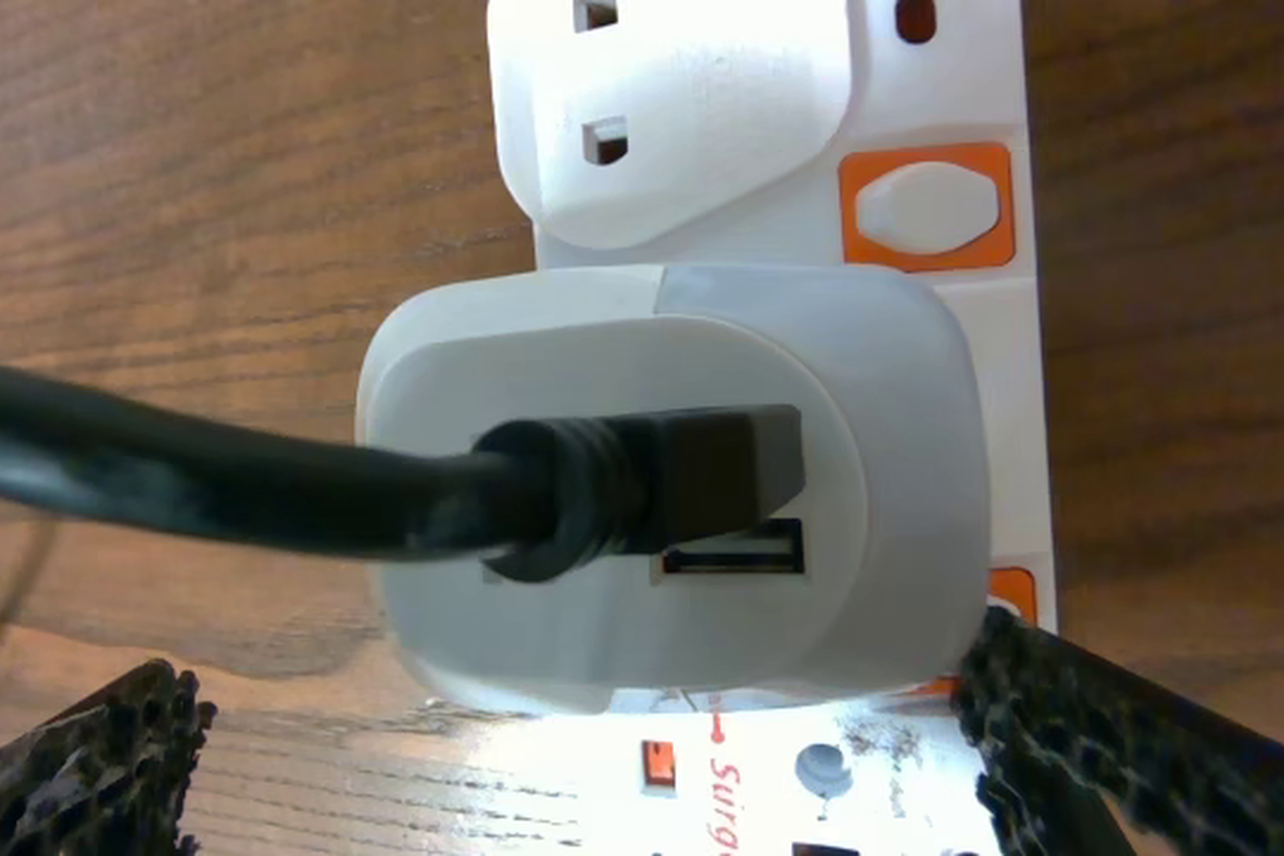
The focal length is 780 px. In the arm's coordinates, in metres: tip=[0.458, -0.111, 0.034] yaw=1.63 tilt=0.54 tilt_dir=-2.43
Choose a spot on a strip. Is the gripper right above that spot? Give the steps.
Strip: pixel (935, 215)
Spot straight below the gripper: (544, 707)
Error right in the picture ≈ 0.045 m
Error up in the picture ≈ 0.060 m
Picture right, in the arm's axes = (cos(yaw), sin(yaw)) = (cos(1.63), sin(1.63)) = (-0.059, 0.998)
Picture up, in the arm's axes = (-sin(yaw), cos(yaw)) = (-0.998, -0.059)
Move = error right · picture right + error up · picture up = 0.045 · (-0.059, 0.998) + 0.060 · (-0.998, -0.059) = (-0.063, 0.041) m
Goal = tip + move = (0.458, -0.111) + (-0.063, 0.041) = (0.395, -0.070) m
Distance to move = √((-0.063)² + 0.041²) = 0.075 m
Lined up (within 0.02 m)? 0.075 ≥ 0.02, so no
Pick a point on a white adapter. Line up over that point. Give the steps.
White adapter: pixel (840, 464)
Spot straight below the gripper: (544, 707)
Error right in the picture ≈ 0.033 m
Error up in the picture ≈ 0.031 m
Picture right, in the arm's axes = (cos(yaw), sin(yaw)) = (cos(1.63), sin(1.63)) = (-0.059, 0.998)
Picture up, in the arm's axes = (-sin(yaw), cos(yaw)) = (-0.998, -0.059)
Move = error right · picture right + error up · picture up = 0.033 · (-0.059, 0.998) + 0.031 · (-0.998, -0.059) = (-0.033, 0.031) m
Goal = tip + move = (0.458, -0.111) + (-0.033, 0.031) = (0.425, -0.080) m
Distance to move = √((-0.033)² + 0.031²) = 0.045 m
Lined up to begin with (within 0.02 m)? 0.045 ≥ 0.02, so no
